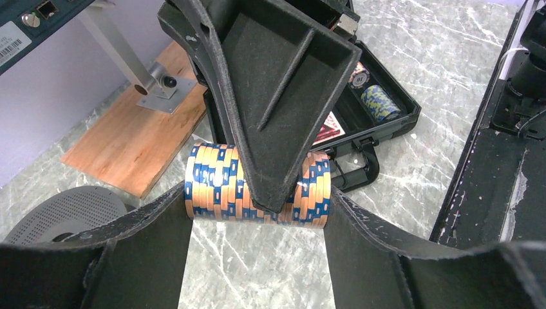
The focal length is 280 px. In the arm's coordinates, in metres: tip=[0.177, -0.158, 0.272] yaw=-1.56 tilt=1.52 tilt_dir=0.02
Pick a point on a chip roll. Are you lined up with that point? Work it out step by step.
Chip roll: at (212, 187)
Where the gripper would land, going straight down: (260, 188)
Offset right in the image ≈ -0.016 m
Offset up in the image ≈ -0.012 m
Image right, in the arm's axes = (cos(yaw), sin(yaw)) = (cos(-1.56), sin(-1.56)) = (0.011, -1.000)
Image up, in the arm's axes = (-sin(yaw), cos(yaw)) = (1.000, 0.011)
Move = offset right × image right + offset up × image up = -0.016 × (0.011, -1.000) + (-0.012) × (1.000, 0.011) = (-0.012, 0.016) m
Target = tip + move = (0.177, -0.158) + (-0.012, 0.016) = (0.165, -0.142) m
Length of the move = √((-0.012)² + 0.016²) = 0.02000 m
Lined up (within 0.02 m)? 0.02000 ≥ 0.02, so no
